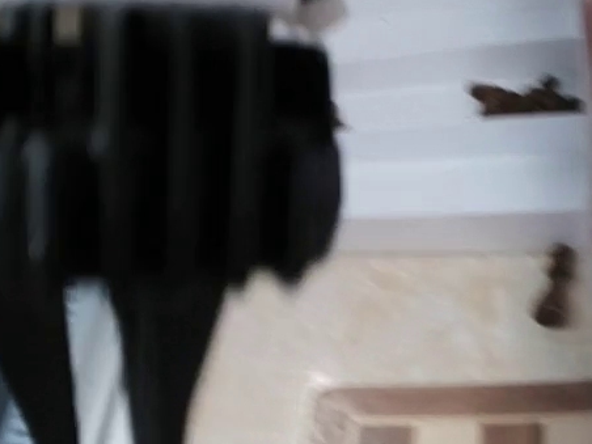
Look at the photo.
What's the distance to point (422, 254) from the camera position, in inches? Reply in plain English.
Depth: 16 in.
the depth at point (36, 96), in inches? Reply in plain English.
The depth is 2 in.
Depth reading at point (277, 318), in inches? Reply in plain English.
The depth is 16 in.
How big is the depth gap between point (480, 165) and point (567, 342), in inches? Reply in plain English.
Around 4 in deeper.
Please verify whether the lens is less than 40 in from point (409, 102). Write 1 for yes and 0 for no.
1
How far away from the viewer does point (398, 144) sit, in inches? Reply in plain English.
18 in from the camera.
